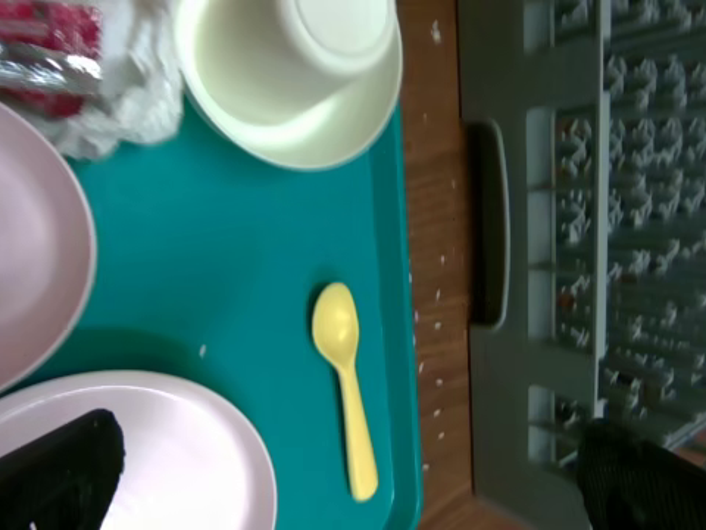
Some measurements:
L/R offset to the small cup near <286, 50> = Left: 1.0 in
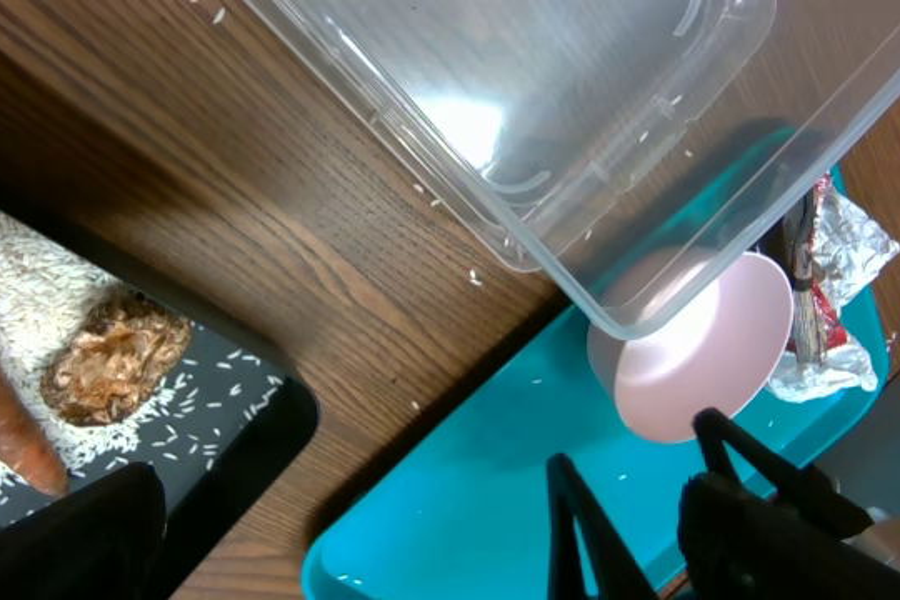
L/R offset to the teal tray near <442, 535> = Right: 0.5 in
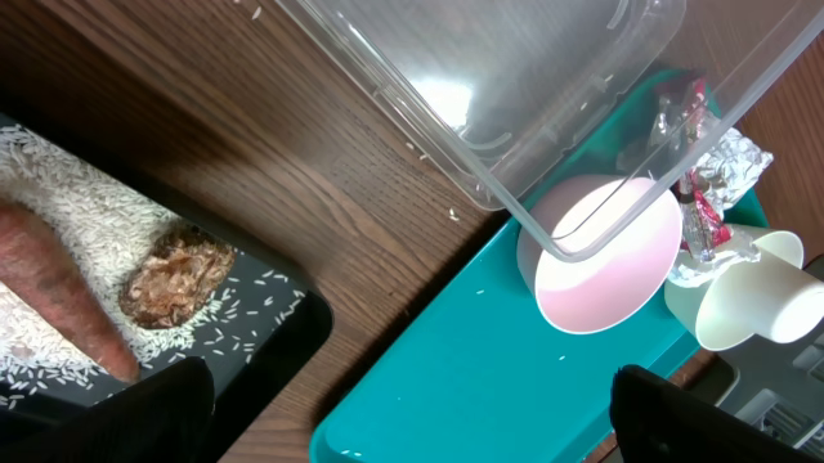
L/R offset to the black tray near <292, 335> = Left: 3.1 in
